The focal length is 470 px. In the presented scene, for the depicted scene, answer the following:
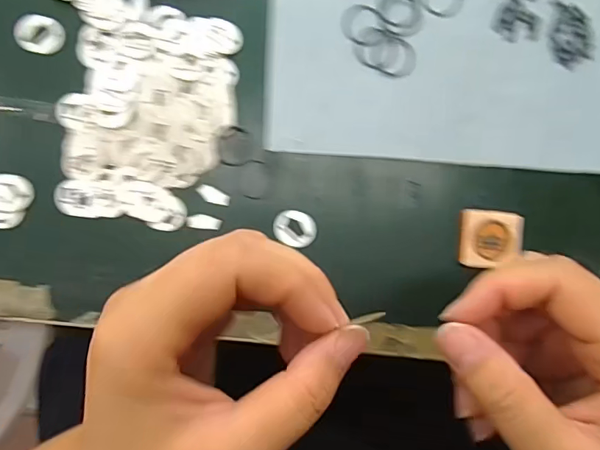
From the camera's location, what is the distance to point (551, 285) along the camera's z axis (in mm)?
165

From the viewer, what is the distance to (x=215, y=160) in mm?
239

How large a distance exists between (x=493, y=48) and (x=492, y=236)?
3.98 inches

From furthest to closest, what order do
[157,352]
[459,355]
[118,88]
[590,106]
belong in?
[590,106] → [118,88] → [459,355] → [157,352]

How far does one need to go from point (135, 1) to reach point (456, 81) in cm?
17.1

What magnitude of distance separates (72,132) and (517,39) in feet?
0.781

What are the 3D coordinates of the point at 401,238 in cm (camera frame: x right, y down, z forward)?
(5.4, 0.7, 25.0)

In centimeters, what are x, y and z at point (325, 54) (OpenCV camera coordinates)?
(1.3, -8.9, 24.6)

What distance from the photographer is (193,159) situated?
0.236 meters

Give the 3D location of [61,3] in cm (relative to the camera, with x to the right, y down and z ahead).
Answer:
(-11.9, -11.0, 23.4)

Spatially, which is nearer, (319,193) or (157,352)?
(157,352)

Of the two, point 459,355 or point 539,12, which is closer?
point 459,355

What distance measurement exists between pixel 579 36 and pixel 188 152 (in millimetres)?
220

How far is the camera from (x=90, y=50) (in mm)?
235

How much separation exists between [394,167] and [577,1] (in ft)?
0.447

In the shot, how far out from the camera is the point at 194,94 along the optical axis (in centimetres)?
23.5

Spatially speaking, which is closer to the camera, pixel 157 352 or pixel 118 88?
pixel 157 352

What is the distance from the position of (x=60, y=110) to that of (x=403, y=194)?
179 millimetres

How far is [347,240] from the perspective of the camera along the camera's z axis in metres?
0.249

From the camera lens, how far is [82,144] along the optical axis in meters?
0.231

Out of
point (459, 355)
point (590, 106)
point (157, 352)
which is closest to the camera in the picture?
point (157, 352)

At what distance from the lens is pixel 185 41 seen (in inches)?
9.24

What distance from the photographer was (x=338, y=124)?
24.7 centimetres
